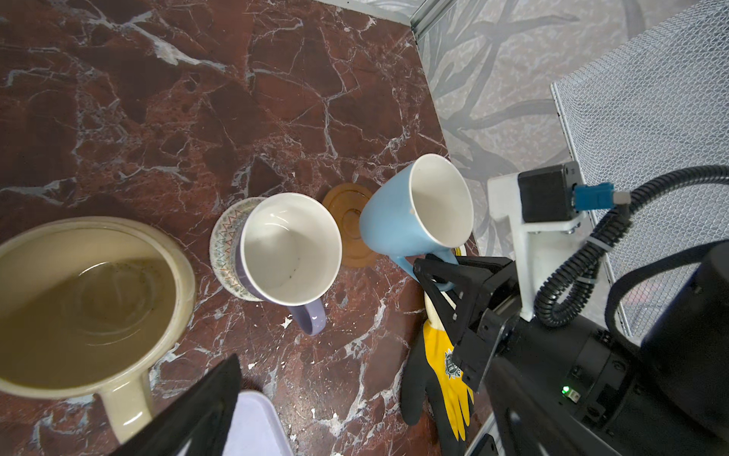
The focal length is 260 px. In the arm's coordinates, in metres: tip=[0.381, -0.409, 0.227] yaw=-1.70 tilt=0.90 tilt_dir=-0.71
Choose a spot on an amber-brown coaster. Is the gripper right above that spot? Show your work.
Amber-brown coaster: pixel (345, 200)
Where the gripper would land: (242, 327)
Gap right in the image ≈ 0.112 m
Gap up in the image ≈ 0.147 m
Image right, in the arm's axes = (cos(yaw), sin(yaw)) = (cos(-1.70), sin(-1.70)) = (-0.129, -0.992)
Image up, in the arm's axes = (-sin(yaw), cos(yaw)) = (0.992, -0.129)
Move = gap right × image right + gap up × image up = 0.112 × (-0.129, -0.992) + 0.147 × (0.992, -0.129) = (0.131, -0.130) m
New position = tip + move = (0.381, -0.409) + (0.131, -0.130) = (0.512, -0.539) m
Distance to move = √(0.131² + (-0.130)²) = 0.185 m
Lined up (within 0.02 m)? 0.185 ≥ 0.02, so no
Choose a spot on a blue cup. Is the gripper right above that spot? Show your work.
Blue cup: pixel (416, 219)
Where the gripper would land: (242, 327)
Gap right in the image ≈ 0.091 m
Gap up in the image ≈ 0.083 m
Image right, in the arm's axes = (cos(yaw), sin(yaw)) = (cos(-1.70), sin(-1.70)) = (-0.129, -0.992)
Image up, in the arm's axes = (-sin(yaw), cos(yaw)) = (0.992, -0.129)
Move = gap right × image right + gap up × image up = 0.091 × (-0.129, -0.992) + 0.083 × (0.992, -0.129) = (0.071, -0.101) m
New position = tip + move = (0.381, -0.409) + (0.071, -0.101) = (0.452, -0.510) m
Distance to move = √(0.071² + (-0.101)²) = 0.123 m
Lined up (within 0.02 m)? 0.123 ≥ 0.02, so no
